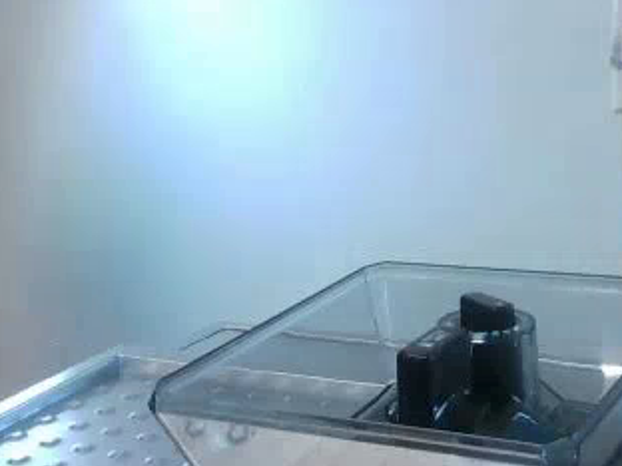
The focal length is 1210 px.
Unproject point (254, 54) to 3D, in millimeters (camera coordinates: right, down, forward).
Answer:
(-63, -198, 1360)

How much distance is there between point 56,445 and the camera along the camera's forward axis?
47.5cm

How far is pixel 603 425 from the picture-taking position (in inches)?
13.30

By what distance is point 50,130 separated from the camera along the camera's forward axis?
1.530 metres

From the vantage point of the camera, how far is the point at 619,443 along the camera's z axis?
15.10 inches

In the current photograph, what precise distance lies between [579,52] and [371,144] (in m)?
0.242

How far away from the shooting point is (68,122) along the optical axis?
1512mm

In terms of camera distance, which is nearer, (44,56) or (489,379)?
(489,379)

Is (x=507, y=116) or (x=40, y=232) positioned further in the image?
(x=40, y=232)

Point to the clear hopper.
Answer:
(435, 411)

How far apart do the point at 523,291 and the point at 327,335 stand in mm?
75

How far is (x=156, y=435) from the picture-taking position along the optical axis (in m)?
0.480

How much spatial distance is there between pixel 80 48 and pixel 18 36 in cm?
9.7

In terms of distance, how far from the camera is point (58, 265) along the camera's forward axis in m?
1.565

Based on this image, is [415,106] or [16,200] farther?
[16,200]

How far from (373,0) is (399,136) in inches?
5.64

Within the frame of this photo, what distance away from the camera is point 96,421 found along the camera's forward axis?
1.640 feet

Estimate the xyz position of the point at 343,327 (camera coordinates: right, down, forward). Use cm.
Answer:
(1.3, 3.6, 46.3)
